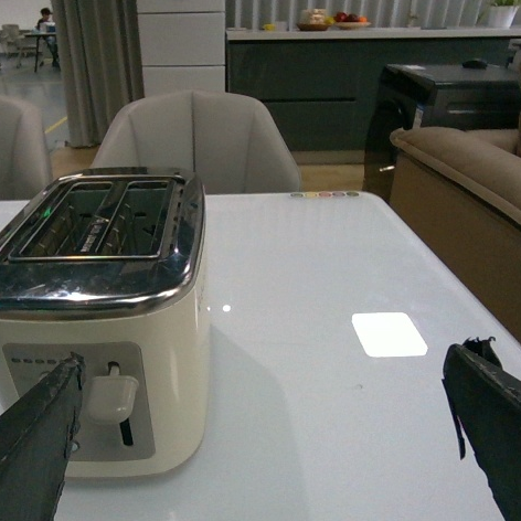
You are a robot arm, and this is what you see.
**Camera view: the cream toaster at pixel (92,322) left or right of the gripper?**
left

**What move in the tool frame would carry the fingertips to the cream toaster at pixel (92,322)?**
7.7 cm to the left / 8.9 cm down / 12.7 cm forward

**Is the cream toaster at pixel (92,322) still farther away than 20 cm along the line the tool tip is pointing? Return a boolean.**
False

